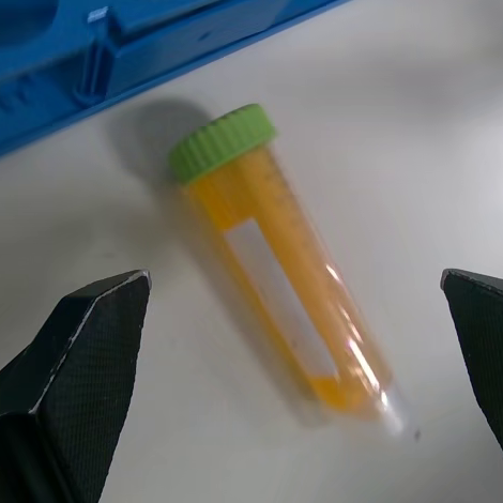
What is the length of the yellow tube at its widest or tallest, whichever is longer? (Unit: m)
0.113 meters.
